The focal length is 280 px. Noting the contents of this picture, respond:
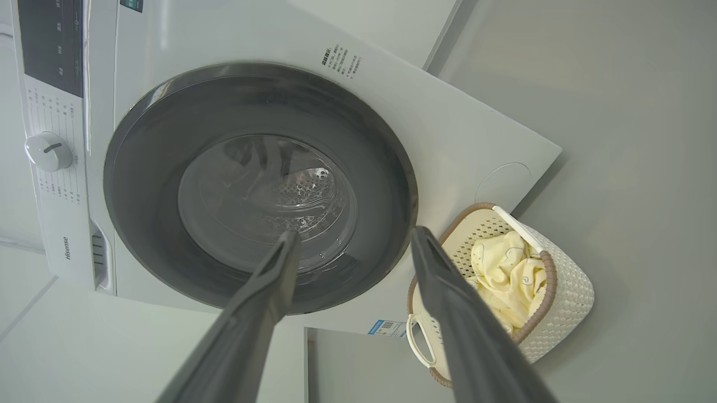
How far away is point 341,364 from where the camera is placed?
1050 millimetres

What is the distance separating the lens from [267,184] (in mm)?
490

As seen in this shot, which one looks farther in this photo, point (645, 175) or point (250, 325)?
point (645, 175)

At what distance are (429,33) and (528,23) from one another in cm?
31.6

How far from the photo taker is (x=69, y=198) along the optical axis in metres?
0.403

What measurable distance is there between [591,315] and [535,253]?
0.360 ft

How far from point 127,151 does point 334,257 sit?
35.8 centimetres

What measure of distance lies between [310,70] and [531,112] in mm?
505

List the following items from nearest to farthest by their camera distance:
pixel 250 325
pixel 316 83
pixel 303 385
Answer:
1. pixel 250 325
2. pixel 316 83
3. pixel 303 385

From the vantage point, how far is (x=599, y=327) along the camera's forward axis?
0.378 m

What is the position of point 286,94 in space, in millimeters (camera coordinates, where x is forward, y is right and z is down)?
(327, -82, -123)

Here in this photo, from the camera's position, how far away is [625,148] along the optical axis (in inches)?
16.21

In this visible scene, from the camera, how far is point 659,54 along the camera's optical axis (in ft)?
1.311

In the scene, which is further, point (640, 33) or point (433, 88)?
point (640, 33)

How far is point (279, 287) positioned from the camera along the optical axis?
0.273 ft

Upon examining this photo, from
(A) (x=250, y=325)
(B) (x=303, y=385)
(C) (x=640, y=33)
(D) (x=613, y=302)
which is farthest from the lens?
(B) (x=303, y=385)

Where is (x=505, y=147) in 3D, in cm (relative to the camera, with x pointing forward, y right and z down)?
(45.0, 24.2, -8.5)

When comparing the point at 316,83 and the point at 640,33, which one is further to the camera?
the point at 640,33

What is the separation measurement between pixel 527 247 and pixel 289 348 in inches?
44.06

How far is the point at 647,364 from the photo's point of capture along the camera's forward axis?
319 millimetres

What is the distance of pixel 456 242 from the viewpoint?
1.745 feet

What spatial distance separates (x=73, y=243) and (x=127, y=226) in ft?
0.458

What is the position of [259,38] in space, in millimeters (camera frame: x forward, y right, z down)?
(323, -113, -188)
